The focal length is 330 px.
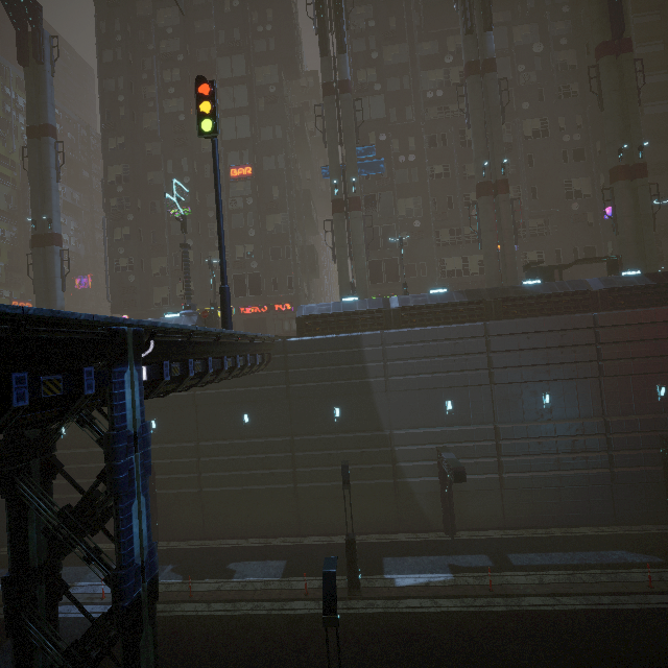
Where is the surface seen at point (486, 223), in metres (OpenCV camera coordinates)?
(10.96, -7.89, 23.94)

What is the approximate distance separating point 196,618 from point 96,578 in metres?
7.44

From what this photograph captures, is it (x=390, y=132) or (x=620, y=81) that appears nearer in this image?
(x=620, y=81)

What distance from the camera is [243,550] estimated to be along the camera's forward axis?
19.2 meters

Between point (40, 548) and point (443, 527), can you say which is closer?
point (40, 548)

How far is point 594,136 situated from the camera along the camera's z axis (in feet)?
97.2

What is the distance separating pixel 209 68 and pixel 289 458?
38156 millimetres

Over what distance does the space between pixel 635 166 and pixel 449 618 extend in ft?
98.0

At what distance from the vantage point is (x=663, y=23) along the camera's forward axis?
31.9 meters

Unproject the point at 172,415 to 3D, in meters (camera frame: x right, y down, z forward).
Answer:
(-10.22, 5.19, 21.17)

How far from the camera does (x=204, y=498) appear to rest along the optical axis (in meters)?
20.6

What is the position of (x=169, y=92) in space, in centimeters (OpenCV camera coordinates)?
(-1586, -2331, 3222)

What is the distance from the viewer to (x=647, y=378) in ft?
61.9

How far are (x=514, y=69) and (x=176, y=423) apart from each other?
136 feet

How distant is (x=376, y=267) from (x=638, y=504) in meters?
23.3

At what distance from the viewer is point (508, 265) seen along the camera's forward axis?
2377 centimetres

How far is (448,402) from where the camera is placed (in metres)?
19.6

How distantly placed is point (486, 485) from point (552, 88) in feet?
115

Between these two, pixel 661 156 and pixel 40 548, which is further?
pixel 661 156

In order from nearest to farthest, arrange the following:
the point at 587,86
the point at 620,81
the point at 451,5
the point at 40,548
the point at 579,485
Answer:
the point at 40,548, the point at 579,485, the point at 620,81, the point at 587,86, the point at 451,5

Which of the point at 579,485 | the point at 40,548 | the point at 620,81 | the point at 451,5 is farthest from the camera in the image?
the point at 451,5

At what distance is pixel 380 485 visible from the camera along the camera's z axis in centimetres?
1972

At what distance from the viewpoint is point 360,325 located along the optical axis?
2078 centimetres
